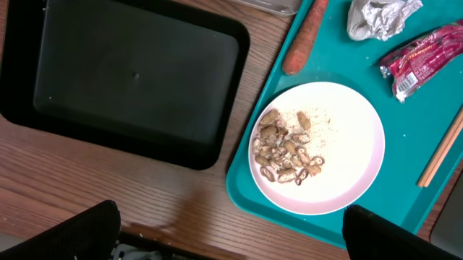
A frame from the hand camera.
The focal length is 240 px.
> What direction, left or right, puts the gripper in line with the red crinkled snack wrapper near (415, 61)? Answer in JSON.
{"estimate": "right"}
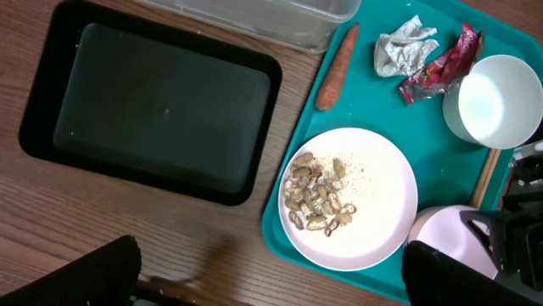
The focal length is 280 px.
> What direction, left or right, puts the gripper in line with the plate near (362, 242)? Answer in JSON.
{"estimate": "right"}
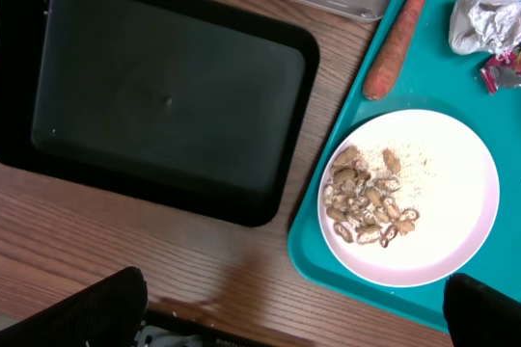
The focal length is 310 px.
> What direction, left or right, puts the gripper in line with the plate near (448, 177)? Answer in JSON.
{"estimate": "right"}
